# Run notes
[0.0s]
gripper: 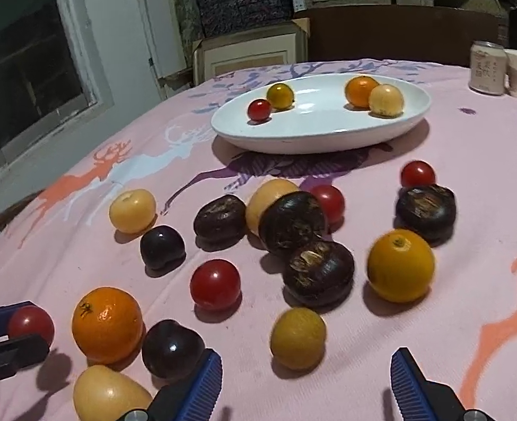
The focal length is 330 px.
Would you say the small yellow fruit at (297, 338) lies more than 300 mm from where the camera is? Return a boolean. False
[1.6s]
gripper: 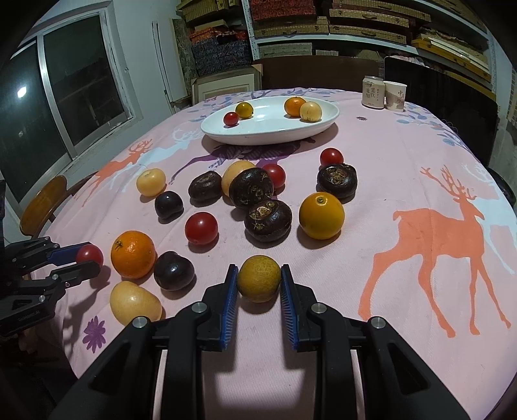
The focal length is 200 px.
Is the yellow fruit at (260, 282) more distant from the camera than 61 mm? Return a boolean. True
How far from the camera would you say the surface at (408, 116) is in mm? About 362 mm from the camera.
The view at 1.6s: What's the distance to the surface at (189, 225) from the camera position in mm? About 164 mm.
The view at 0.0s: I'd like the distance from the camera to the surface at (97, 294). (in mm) Close to 169 mm.
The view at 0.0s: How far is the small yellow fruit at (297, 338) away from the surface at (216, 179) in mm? Looks like 216 mm.
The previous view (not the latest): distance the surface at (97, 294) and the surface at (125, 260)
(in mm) ~85 mm
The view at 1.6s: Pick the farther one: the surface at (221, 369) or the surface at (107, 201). My answer is the surface at (107, 201).
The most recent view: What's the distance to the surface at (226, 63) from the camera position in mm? The camera is 1273 mm from the surface at (226, 63).
